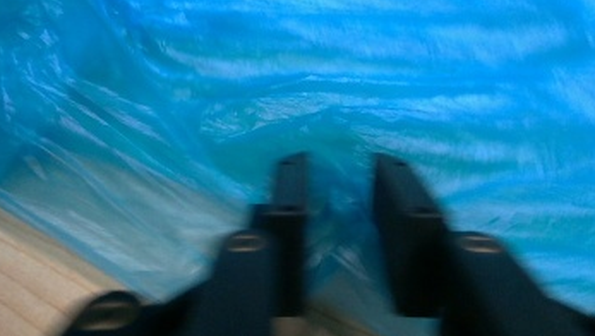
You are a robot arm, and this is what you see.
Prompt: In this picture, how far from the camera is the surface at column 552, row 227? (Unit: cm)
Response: 10.4 cm

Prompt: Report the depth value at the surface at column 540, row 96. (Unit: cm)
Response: 13.2 cm

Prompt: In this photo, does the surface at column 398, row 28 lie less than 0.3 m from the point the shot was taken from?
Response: yes

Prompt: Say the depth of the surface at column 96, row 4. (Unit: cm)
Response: 17.0 cm

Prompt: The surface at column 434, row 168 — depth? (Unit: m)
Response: 0.124 m

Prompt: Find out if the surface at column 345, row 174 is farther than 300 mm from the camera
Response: no

